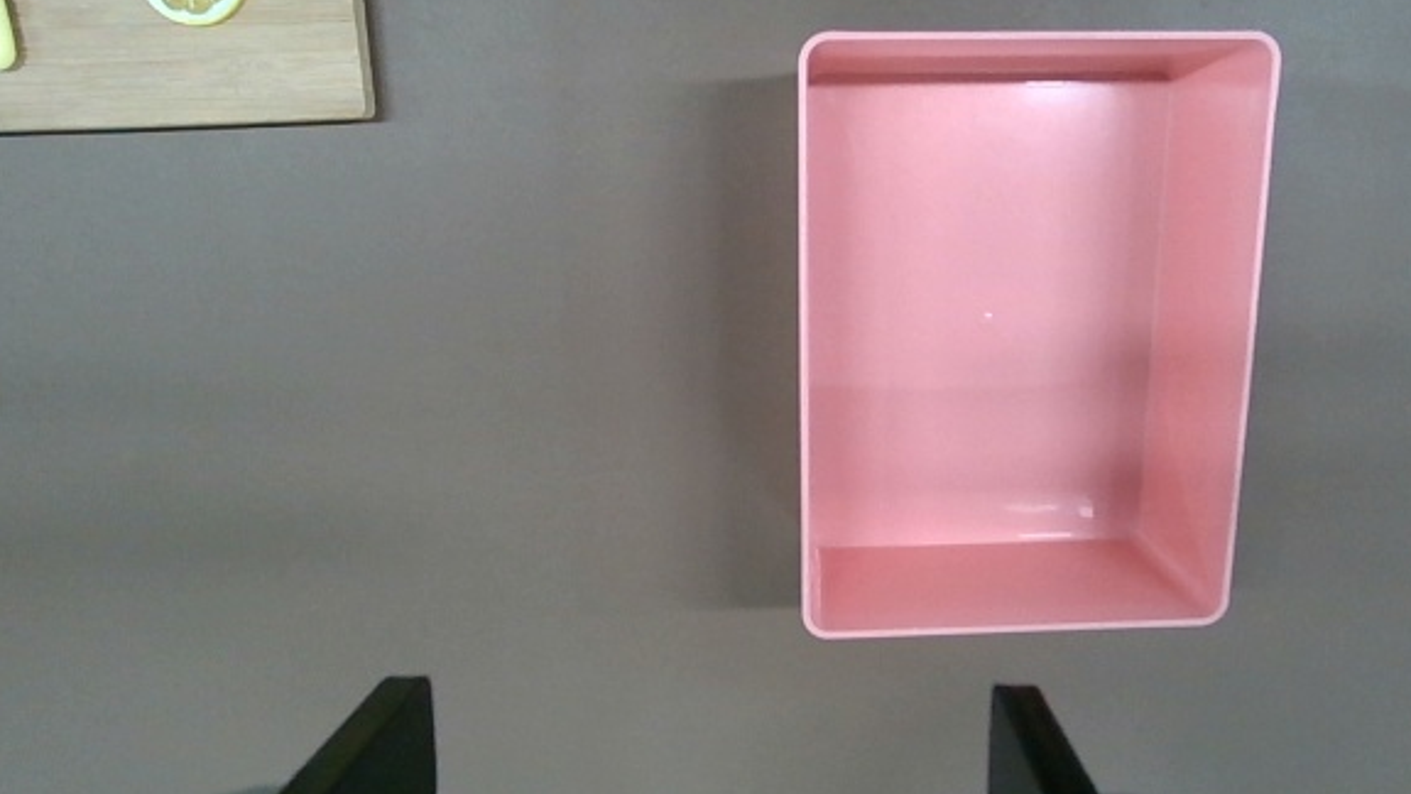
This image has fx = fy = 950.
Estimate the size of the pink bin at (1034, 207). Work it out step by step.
Physical size ≈ 32.2 cm
Edges: (1038, 35), (1038, 628)
Size in pixels = 628 - 35 = 593 px
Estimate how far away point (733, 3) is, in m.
0.548
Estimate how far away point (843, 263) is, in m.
0.583
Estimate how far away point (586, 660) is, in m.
0.630
